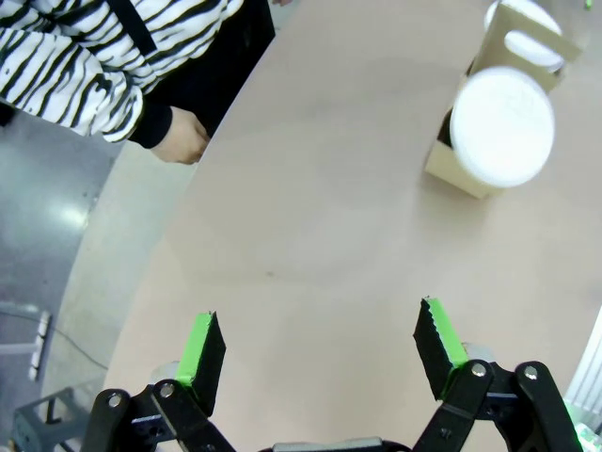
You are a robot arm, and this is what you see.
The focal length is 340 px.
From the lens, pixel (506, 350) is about 35.0 cm away.
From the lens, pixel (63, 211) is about 167.1 cm away.
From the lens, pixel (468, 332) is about 36.5 cm away.
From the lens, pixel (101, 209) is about 159.8 cm away.
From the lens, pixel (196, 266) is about 45.1 cm away.
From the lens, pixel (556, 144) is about 37.4 cm away.
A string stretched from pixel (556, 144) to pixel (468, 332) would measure 28.9 cm.
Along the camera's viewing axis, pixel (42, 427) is 110.8 cm out.
